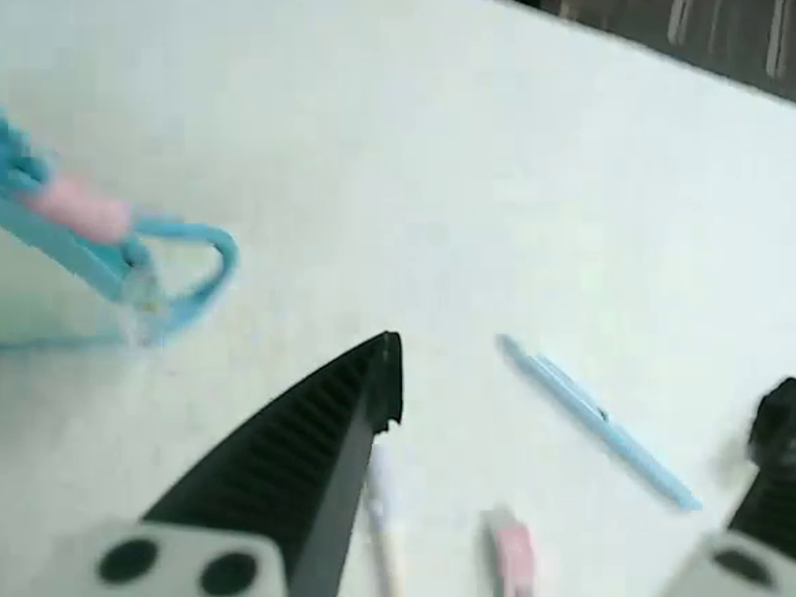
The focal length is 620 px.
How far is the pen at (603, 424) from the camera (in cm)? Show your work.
True size ≈ 13.8 cm
Endpoints: (503, 335), (698, 509)
Size in the image = sqrt((698 - 503)^2 + (509 - 335)^2) = 261 px
Distance from the camera = focal length * true size / size in the image = 620 * 13.8 / 261 = 32.8 cm
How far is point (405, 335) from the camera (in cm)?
33.5
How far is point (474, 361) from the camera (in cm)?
33.7
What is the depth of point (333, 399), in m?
0.110
